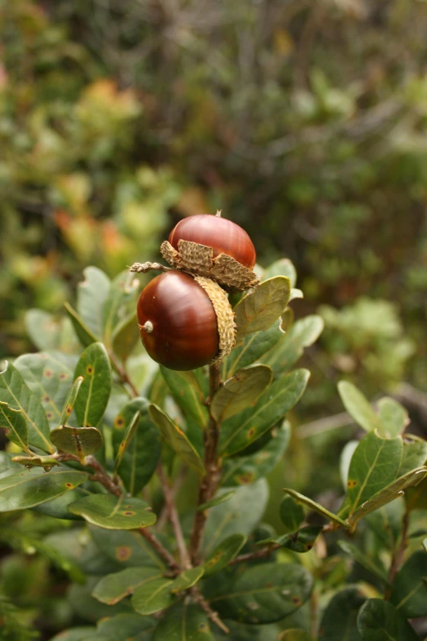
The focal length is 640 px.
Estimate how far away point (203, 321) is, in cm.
13.5
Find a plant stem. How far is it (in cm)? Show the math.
Pixel: (209, 469)
Edge pixels: (196, 564), (219, 363)
Size in pixels = √((219 - 196)² + (564 - 363)²) = 202 px
Actual size ≈ 5.3 cm
Distance = focal length · actual size / size in pixels = 640 · 5.3 / 202 = 16.8 cm
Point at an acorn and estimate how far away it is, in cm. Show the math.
Pixel: (185, 321)
Edge pixels: (147, 285), (223, 357)
Size in pixels = √((223 - 147)² + (357 - 285)²) = 105 px
Actual size ≈ 2.2 cm
Distance = focal length · actual size / size in pixels = 640 · 2.2 / 105 = 13.4 cm
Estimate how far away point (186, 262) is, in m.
0.14
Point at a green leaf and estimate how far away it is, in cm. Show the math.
Pixel: (263, 593)
Edge pixels: (212, 607), (312, 580)
Size in pixels = √((312 - 212)² + (607 - 580)²) = 104 px
Actual size ≈ 2.8 cm
Distance = focal length · actual size / size in pixels = 640 · 2.8 / 104 = 17.2 cm
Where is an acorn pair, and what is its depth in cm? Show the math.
Pixel: (196, 292)
Edge pixels: (168, 367), (222, 218)
Size in pixels = √((222 - 168)² + (367 - 218)²) = 158 px
Actual size ≈ 3.4 cm
Distance = focal length · actual size / size in pixels = 640 · 3.4 / 158 = 13.8 cm
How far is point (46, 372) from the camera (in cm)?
17.2
